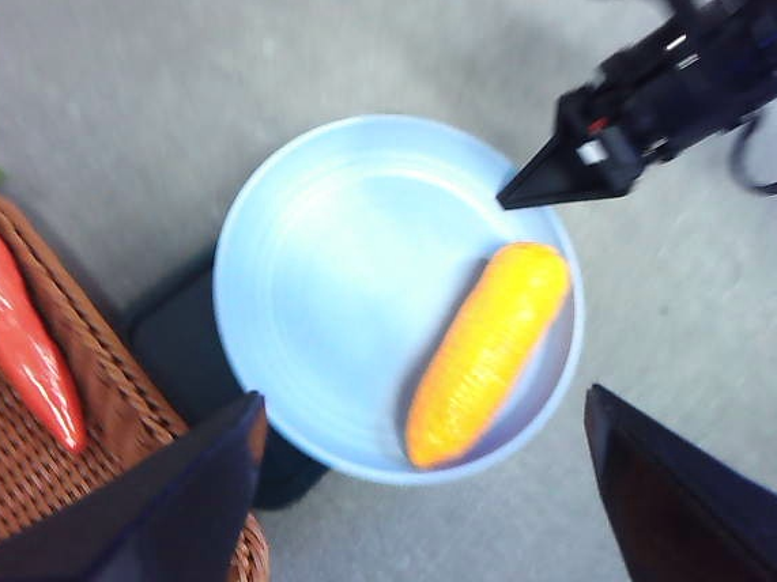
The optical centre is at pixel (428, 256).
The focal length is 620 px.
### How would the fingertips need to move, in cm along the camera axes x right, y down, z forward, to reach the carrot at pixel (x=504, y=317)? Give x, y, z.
(4.3, 0.6, 23.3)

